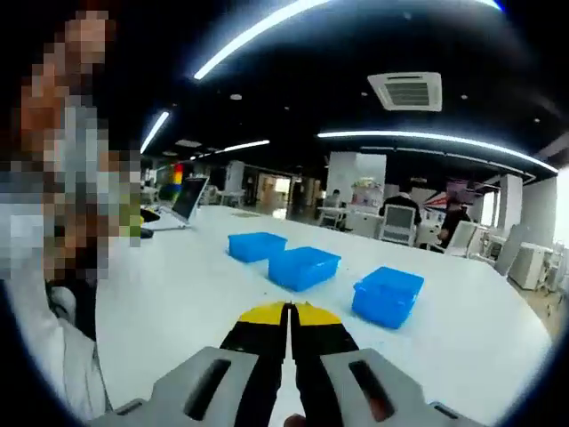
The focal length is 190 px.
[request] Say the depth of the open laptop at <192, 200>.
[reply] Around 34.1 in.
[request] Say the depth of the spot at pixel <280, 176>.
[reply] Around 190.5 in.
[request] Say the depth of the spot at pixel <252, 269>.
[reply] Around 19.2 in.
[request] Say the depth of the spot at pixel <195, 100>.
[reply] Around 113.2 in.
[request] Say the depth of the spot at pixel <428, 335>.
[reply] Around 8.5 in.
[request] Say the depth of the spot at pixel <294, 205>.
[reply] Around 190.6 in.
